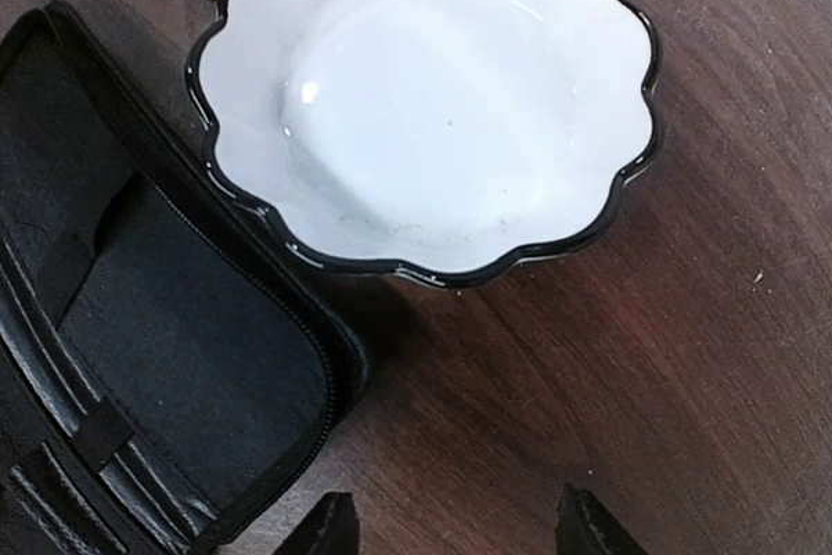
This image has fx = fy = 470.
With the gripper held still, would the black case at pixel 180,377 need to move right to line up with it? Write 1 for yes and 0 for no. -> 1
Is the Euclidean distance from the gripper fingertips to the white bowl at pixel 422,101 at most 2.2 in? Write 1 for yes and 0 for no. -> 0
Does 0.79 in of forward motion overshoot the black case at pixel 180,377, in terms of where the gripper's fingertips end up? Write 1 for yes and 0 for no. -> 0
If the black case at pixel 180,377 were slid to the white bowl at pixel 422,101, which way would it move in the image, down or up? -> up
